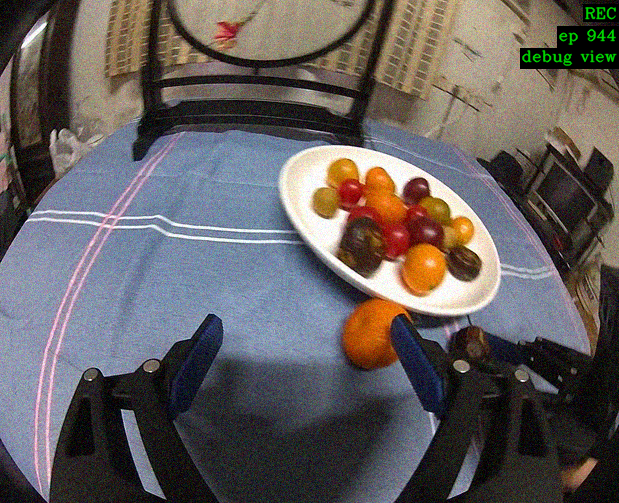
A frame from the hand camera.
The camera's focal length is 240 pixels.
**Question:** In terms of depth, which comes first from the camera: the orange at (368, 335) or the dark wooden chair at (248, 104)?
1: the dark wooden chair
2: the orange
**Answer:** 2: the orange

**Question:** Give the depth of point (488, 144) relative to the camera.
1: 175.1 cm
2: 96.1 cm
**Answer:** 2: 96.1 cm

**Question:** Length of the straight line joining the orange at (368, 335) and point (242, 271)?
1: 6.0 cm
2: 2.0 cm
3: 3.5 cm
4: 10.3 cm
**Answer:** 4: 10.3 cm

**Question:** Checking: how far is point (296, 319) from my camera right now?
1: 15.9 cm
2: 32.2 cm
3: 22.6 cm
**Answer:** 1: 15.9 cm

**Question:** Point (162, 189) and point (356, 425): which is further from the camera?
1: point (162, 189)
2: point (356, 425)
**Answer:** 1: point (162, 189)

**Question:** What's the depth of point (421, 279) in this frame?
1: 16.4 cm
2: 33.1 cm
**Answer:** 1: 16.4 cm

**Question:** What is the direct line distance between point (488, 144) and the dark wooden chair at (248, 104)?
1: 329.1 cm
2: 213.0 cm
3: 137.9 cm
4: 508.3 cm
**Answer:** 3: 137.9 cm

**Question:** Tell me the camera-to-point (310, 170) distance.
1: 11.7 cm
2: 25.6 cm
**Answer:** 2: 25.6 cm

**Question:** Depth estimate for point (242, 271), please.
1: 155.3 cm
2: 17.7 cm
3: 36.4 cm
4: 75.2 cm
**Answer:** 2: 17.7 cm

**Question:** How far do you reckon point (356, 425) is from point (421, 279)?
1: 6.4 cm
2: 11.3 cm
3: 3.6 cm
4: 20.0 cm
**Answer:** 2: 11.3 cm

